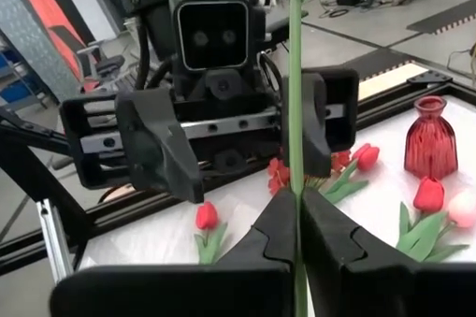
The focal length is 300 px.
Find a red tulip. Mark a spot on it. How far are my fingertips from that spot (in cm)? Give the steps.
Where the fingertips would meet: pixel (297, 202), depth ~ 10.9 cm
Red tulip: pixel (428, 199), depth ~ 36.2 cm
Ahead = object depth - fingertip depth = 36.2 - 10.9 = 25.3 cm
Right of the fingertips ~ 18.3 cm
Down from the fingertips ~ 4.1 cm
Straight-line distance = sqrt(ahead**2 + right**2 + down**2) = sqrt(25.3**2 + 18.3**2 + 4.1**2) = 31.5 cm
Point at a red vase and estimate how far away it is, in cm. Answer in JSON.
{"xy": [430, 148], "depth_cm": 40.0}
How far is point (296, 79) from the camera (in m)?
0.109
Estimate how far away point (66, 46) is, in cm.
373.9
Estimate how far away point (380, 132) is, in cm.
54.4
